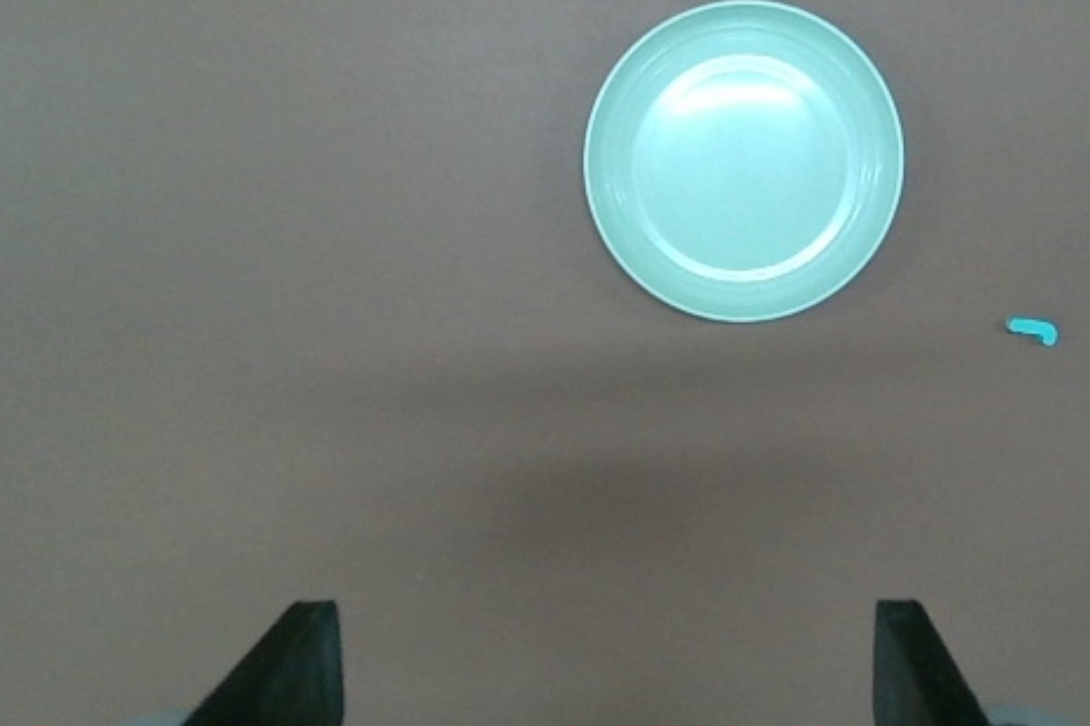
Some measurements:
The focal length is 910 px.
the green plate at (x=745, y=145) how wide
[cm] 19.7 centimeters.
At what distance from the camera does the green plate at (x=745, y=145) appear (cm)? 57.5 centimeters.
